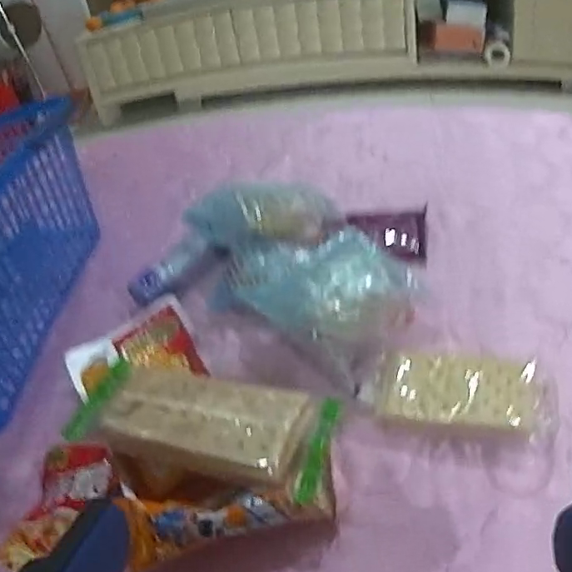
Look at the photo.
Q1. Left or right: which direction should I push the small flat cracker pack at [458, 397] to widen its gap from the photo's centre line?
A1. right

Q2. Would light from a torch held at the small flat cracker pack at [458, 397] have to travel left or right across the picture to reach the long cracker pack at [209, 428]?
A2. left

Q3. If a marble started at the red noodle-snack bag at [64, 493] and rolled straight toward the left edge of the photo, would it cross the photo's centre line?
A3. no

